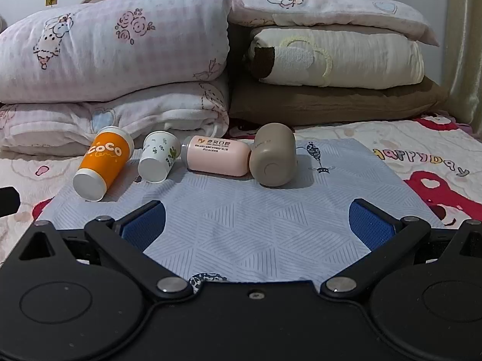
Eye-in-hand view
Question: gripper aperture needed for the small white paper cup seen at (161,146)?
A: 57mm
B: 34mm
Answer: A

Question: Give the depth of the small white paper cup seen at (161,146) relative to the camera.
A: 471mm
B: 220mm
Answer: A

Question: Camera-to-orange cup seen at (112,147) range?
A: 1347mm
B: 781mm
C: 452mm
D: 2325mm
Answer: C

